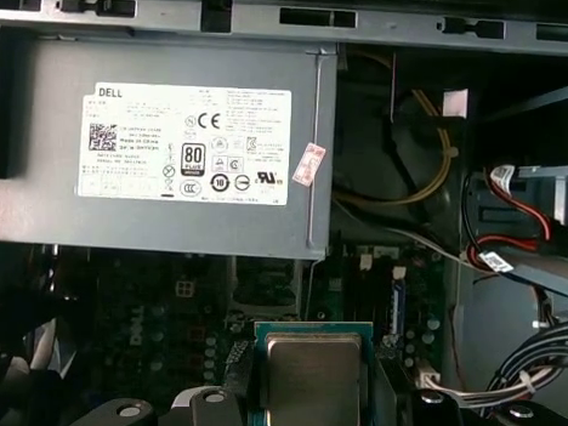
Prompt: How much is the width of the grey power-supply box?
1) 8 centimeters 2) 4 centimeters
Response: 1) 8 centimeters

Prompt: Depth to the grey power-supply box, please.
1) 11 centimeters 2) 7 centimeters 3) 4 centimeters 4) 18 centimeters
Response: 4) 18 centimeters

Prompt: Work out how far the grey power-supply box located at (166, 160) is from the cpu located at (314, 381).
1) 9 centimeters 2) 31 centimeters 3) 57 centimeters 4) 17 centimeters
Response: 1) 9 centimeters

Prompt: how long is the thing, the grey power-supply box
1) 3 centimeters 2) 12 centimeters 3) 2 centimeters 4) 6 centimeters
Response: 2) 12 centimeters

